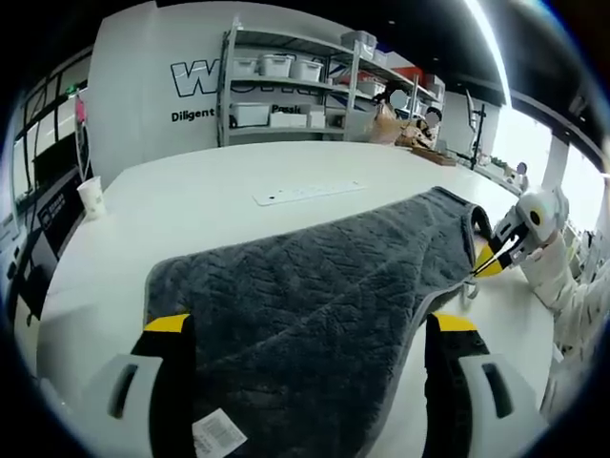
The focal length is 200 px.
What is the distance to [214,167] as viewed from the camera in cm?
52.9

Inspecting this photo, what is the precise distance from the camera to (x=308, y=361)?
0.433 ft

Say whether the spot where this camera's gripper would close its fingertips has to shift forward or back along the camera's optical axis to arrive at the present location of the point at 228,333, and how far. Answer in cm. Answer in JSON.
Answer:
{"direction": "forward", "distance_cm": 2.3}

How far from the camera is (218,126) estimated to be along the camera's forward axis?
6.585 ft

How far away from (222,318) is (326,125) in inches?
112.33

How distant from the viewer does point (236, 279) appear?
0.20 m

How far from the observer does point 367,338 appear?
143 mm

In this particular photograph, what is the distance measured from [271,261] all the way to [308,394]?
0.499 feet

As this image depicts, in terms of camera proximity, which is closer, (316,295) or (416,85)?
(316,295)

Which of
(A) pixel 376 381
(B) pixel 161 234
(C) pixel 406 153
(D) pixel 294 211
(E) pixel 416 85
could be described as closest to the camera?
(A) pixel 376 381

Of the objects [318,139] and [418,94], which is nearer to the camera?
[318,139]

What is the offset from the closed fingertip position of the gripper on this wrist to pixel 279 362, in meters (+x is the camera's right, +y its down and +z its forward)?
(-0.020, 0.052, 0.006)

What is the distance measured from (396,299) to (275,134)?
257.5 centimetres

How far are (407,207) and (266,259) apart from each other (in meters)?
0.32

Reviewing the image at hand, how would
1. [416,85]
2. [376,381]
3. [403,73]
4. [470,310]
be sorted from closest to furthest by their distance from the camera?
[376,381], [470,310], [416,85], [403,73]

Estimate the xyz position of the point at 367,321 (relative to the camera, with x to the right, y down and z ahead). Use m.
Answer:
(0.050, 0.079, 0.156)

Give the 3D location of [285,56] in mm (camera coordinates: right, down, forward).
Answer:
(-231, -1700, 1441)

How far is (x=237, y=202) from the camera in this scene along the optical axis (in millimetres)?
353

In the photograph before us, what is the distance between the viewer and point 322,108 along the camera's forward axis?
7.725 feet

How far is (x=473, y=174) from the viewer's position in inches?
45.37

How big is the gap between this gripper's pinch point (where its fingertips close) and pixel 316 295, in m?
0.07

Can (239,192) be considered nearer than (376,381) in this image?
No

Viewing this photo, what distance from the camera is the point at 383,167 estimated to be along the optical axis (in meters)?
0.68

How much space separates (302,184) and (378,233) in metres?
0.22

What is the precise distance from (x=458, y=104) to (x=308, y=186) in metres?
5.72

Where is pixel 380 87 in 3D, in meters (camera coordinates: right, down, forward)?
(1.069, -2.102, 2.312)

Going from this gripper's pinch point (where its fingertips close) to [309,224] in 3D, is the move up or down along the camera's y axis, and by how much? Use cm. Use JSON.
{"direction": "up", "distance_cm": 5.7}
